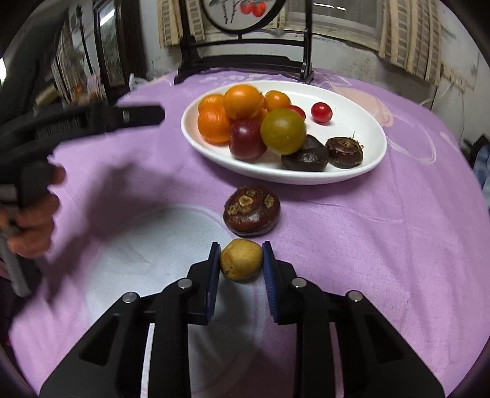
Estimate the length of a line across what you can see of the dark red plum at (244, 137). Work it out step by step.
Actual size ~ 3.8 cm
Endpoints: (240, 119), (251, 160)
Size in pixels = sqrt((251 - 240)**2 + (160 - 119)**2) = 42 px
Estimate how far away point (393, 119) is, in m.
0.234
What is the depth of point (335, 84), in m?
0.329
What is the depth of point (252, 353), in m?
0.086
